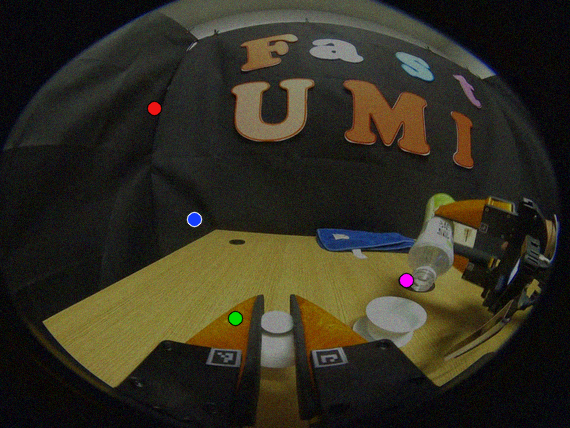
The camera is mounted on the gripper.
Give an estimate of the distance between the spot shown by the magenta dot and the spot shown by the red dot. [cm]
101.9 centimeters or so.
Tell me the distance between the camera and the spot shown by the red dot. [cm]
I'd say 48.3 centimeters.
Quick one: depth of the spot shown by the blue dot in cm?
The depth is 69.9 centimeters.
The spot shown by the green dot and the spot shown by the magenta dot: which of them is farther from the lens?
The spot shown by the magenta dot, I'd say.
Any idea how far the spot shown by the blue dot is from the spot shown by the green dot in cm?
About 68.5 centimeters, straight-line.
